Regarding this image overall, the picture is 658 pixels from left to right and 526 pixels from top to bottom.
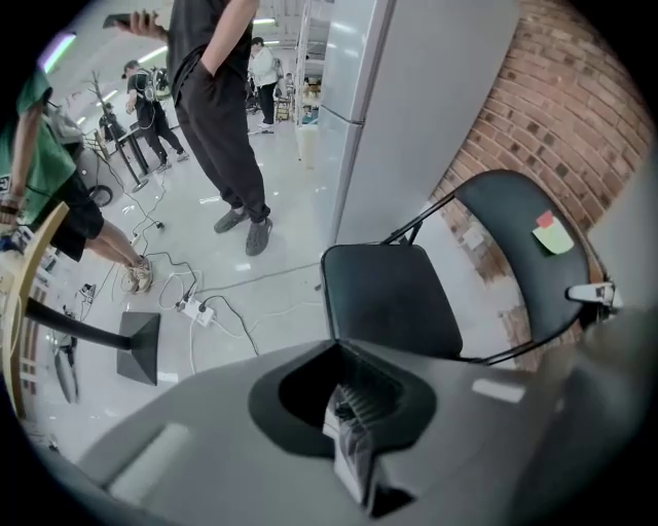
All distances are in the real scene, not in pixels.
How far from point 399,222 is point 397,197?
0.697 ft

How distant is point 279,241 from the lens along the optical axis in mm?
928

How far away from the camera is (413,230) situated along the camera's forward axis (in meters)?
0.483

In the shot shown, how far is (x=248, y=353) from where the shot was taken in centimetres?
59.9

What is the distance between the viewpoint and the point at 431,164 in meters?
0.551

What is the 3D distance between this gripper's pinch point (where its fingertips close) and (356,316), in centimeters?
25.2

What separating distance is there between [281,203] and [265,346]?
0.971m

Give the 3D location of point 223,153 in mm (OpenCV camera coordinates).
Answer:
(-407, -411, 438)

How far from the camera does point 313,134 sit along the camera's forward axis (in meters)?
1.118

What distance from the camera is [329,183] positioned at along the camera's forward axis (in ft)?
2.105

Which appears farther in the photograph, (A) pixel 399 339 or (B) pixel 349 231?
(B) pixel 349 231

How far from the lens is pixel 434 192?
74.3 centimetres

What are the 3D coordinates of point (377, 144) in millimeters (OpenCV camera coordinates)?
(156, -411, 448)

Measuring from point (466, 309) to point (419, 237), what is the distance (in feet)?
1.589

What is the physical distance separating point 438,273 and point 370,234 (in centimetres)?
45.2

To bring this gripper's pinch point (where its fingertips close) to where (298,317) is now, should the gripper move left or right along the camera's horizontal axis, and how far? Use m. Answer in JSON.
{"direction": "left", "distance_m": 0.171}

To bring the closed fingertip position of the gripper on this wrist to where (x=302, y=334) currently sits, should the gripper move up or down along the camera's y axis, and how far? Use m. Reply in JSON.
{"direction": "down", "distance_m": 0.280}

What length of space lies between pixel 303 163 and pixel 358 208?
1.131 m

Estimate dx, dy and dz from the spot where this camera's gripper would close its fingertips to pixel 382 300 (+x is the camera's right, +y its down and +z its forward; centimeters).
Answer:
(12.1, 4.2, 27.0)

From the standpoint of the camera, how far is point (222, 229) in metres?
0.898

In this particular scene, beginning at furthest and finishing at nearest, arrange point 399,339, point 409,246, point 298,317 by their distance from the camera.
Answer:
point 298,317 > point 409,246 > point 399,339

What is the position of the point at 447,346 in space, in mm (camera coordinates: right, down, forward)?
(308, 225, 330)

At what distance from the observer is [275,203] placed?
3.631 feet

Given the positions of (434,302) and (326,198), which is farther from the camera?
(326,198)

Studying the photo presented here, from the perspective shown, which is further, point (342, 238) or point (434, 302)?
point (342, 238)

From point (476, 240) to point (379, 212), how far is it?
1.601 ft

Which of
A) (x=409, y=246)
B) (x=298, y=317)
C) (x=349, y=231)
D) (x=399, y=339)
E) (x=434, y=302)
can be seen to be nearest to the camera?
(x=399, y=339)
